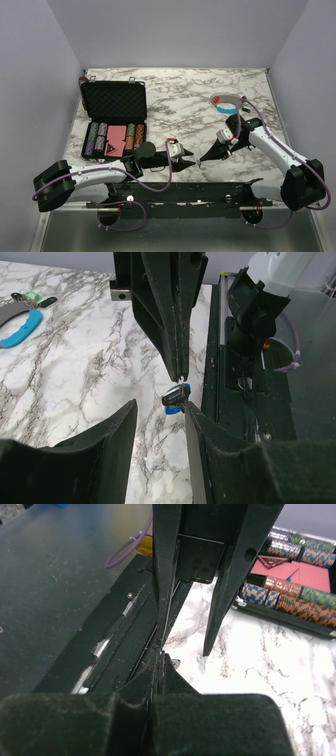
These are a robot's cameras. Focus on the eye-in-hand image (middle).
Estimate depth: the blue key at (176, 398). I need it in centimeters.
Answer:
Its depth is about 15.2 centimeters.
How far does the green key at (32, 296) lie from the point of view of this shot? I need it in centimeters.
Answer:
About 51.3 centimeters.
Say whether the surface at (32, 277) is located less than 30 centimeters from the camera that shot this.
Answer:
no
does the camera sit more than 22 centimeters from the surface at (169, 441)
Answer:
yes
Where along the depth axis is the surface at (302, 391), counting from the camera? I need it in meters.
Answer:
0.367 meters.
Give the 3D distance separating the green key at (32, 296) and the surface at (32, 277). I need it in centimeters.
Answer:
Just about 10.5 centimeters.
